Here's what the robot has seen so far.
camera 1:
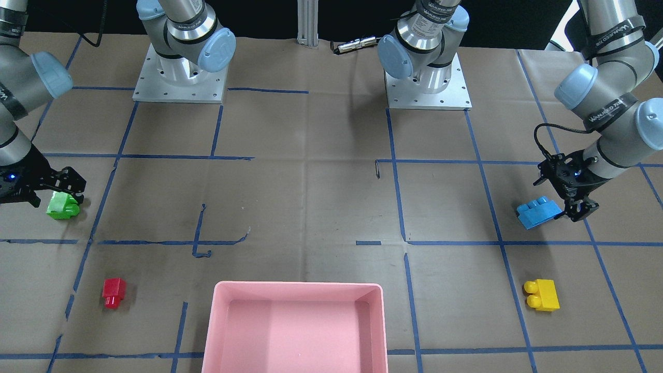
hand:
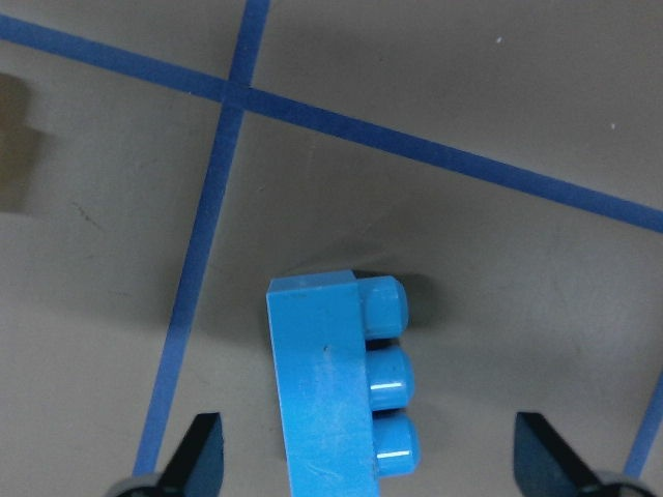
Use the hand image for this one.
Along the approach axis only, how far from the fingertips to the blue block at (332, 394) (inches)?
Approx. 1.4 in.
